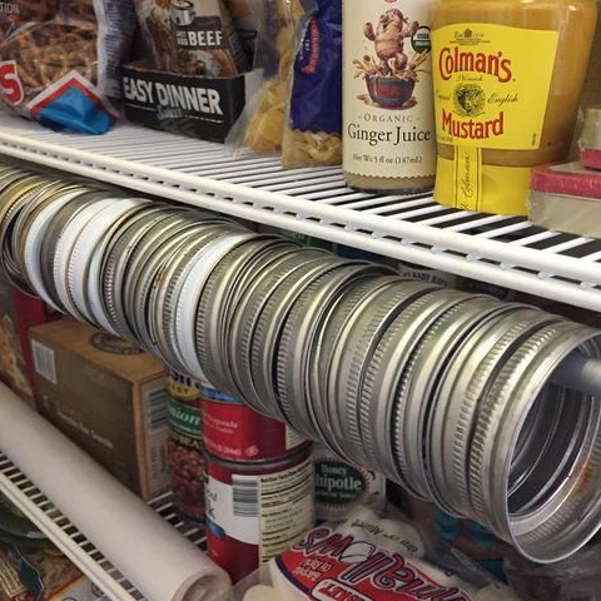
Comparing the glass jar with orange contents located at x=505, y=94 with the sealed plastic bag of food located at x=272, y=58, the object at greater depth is the sealed plastic bag of food.
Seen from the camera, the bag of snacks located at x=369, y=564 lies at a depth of 600 millimetres.
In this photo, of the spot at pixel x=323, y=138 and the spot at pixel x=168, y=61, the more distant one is the spot at pixel x=168, y=61.
